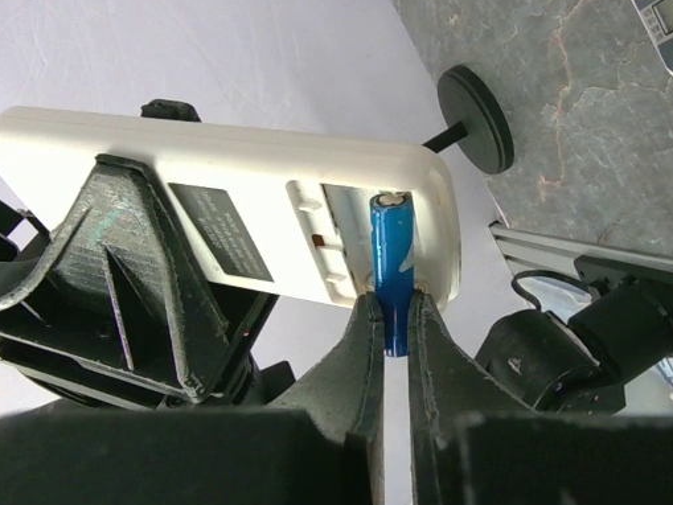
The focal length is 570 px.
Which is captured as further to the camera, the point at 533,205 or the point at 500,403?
the point at 533,205

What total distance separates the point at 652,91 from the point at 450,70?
0.856 feet

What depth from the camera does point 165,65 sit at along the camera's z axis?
0.654 m

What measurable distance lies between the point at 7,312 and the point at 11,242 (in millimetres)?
64

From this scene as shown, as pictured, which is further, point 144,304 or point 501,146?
point 501,146

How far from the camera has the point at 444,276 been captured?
13.8cm

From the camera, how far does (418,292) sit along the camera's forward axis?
0.137 meters

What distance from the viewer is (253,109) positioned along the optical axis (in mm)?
667

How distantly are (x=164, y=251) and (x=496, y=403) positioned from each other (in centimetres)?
10.4

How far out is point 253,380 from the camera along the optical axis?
0.908ft

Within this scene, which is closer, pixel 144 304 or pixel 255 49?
pixel 144 304

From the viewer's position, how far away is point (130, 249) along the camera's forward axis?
16.4 centimetres

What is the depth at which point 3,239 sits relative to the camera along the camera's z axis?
0.850ft

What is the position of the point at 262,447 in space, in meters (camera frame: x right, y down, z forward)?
(-0.004, 0.011, 0.034)

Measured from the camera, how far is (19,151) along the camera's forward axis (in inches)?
6.32

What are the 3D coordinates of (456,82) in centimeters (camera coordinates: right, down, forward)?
(11.3, -15.9, 52.2)

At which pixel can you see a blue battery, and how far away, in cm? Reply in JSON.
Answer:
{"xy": [390, 253], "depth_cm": 12.4}

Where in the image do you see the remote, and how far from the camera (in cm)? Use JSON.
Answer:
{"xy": [218, 206], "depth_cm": 14.5}
